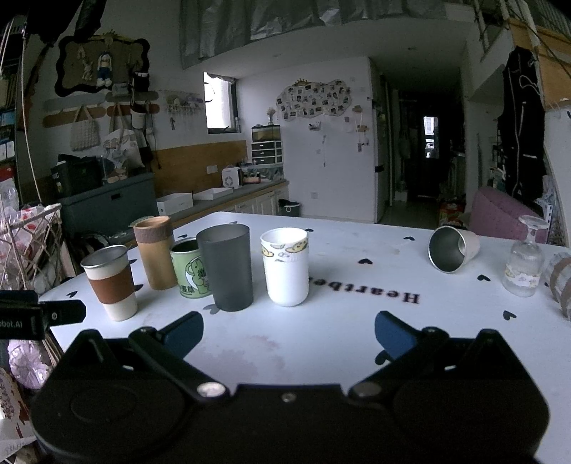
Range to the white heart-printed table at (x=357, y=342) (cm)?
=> 29.3
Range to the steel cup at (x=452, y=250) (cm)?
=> 43.7
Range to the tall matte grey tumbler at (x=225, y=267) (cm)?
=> 34.1
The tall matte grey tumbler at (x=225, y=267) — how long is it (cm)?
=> 13.0
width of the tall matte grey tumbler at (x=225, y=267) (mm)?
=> 65
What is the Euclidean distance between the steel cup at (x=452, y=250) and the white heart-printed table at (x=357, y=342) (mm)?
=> 289
